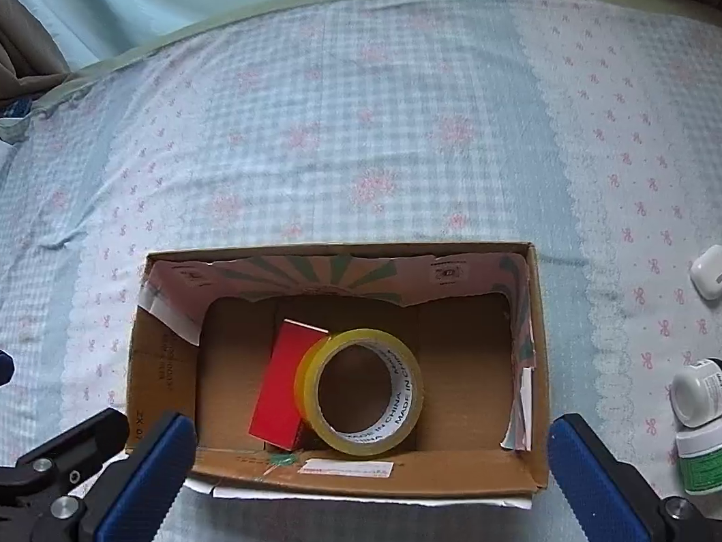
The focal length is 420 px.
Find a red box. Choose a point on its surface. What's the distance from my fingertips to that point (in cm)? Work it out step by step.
Where the fingertips would meet: pixel (371, 411), depth ≈ 12.9 cm
Red box: pixel (283, 388), depth ≈ 32.1 cm
Ahead = object depth − fingertip depth = 32.1 − 12.9 = 19.2 cm
Right of the fingertips ≈ -6.8 cm
Down from the fingertips ≈ 3.7 cm
Total distance = √(ahead² + right² + down²) = √(19.2² + (-6.8)² + 3.7²) = 20.7 cm
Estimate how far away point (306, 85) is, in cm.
46.1
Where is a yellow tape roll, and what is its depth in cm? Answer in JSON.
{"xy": [361, 392], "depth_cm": 34.4}
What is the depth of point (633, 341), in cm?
31.1
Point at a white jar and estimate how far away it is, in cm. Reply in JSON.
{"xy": [702, 392], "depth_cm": 24.7}
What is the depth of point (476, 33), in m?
0.44
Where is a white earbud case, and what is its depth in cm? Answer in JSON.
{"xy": [712, 272], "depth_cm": 29.3}
